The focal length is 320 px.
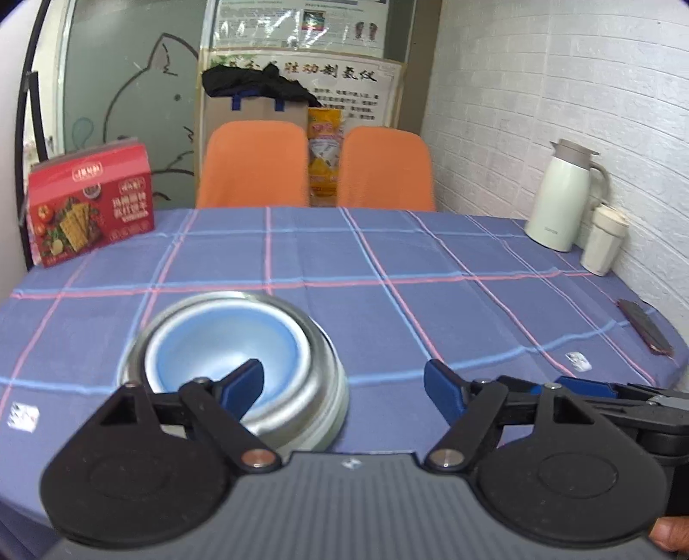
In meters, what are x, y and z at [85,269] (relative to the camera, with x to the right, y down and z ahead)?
(-0.402, -0.025, 0.351)

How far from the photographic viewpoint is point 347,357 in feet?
0.99

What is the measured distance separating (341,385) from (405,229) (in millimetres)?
421

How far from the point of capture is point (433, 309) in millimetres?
390

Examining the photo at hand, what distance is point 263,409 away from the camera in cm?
17.1

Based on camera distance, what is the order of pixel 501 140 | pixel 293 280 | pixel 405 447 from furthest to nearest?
pixel 501 140 → pixel 293 280 → pixel 405 447

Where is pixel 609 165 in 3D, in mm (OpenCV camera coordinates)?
(610, -290, 546)

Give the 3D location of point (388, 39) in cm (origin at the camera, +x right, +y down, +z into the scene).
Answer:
(15.6, -115.0, 116.6)

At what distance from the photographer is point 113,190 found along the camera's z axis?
38.7cm

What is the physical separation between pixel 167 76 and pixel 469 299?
155.8cm

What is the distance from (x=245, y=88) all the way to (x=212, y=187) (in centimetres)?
46.6

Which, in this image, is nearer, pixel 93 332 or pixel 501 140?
pixel 93 332

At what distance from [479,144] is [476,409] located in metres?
1.20

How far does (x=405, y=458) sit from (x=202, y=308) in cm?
21.9

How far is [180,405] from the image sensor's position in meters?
0.08

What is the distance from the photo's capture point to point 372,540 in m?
0.04

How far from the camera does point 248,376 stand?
0.12 m

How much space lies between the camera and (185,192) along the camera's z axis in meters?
1.40

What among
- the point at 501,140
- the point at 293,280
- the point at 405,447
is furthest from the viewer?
the point at 501,140

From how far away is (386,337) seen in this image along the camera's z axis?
334 millimetres

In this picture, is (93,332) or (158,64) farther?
(158,64)

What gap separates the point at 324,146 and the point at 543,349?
123.8 centimetres
